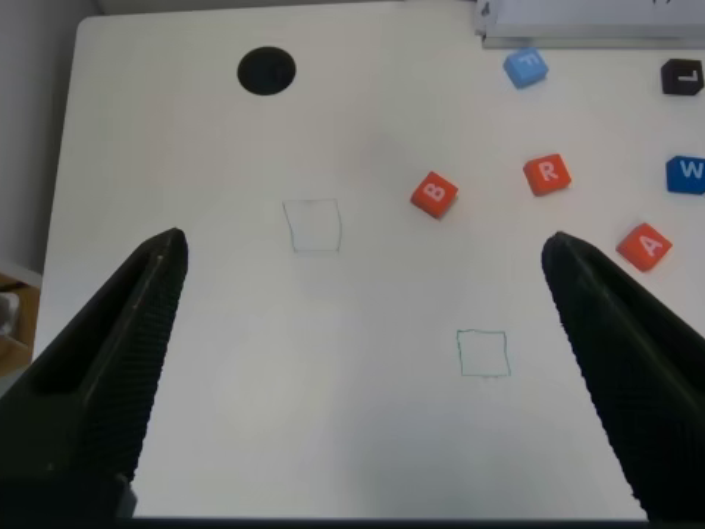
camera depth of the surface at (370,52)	48.1 cm
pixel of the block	(644,246)
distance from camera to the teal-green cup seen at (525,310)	no teal-green cup visible
